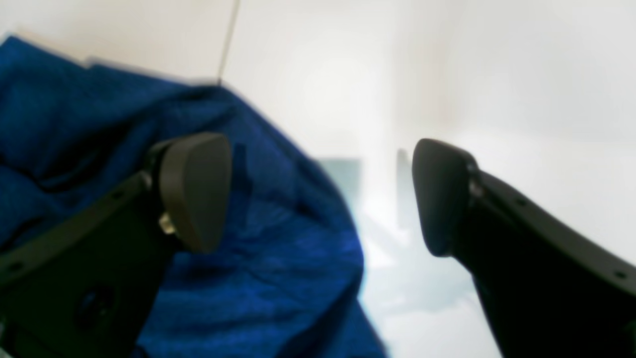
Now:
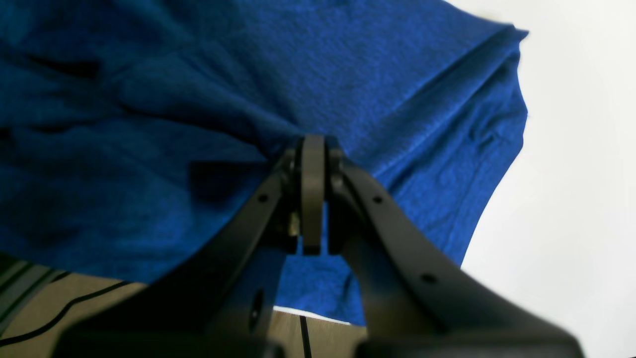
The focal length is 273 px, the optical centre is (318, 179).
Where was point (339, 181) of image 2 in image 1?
moved
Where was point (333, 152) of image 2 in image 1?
moved
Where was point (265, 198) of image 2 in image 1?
on the gripper
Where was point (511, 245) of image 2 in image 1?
out of view
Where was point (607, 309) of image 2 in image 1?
out of view
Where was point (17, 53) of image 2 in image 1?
out of view
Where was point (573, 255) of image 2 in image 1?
out of view
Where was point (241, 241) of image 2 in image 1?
on the gripper
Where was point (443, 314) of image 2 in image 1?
on the gripper
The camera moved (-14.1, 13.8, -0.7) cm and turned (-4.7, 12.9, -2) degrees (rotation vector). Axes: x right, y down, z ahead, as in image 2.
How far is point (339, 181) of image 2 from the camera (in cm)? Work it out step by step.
In image 1: it moved, so can't triangulate
Depth ≈ 9.1 cm
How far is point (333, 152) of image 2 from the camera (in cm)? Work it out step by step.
In image 1: it moved, so can't triangulate
Depth ≈ 9.9 cm
